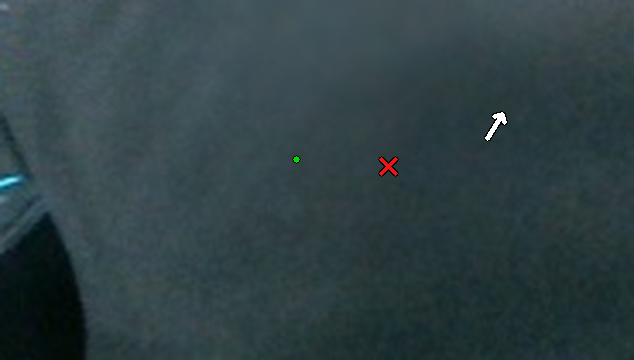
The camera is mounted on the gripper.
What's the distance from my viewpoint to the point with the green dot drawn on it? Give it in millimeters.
71 mm
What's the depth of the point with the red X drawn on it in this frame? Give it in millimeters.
69 mm
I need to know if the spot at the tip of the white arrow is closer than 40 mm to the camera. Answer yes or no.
no
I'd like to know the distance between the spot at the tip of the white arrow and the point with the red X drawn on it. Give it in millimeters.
12 mm
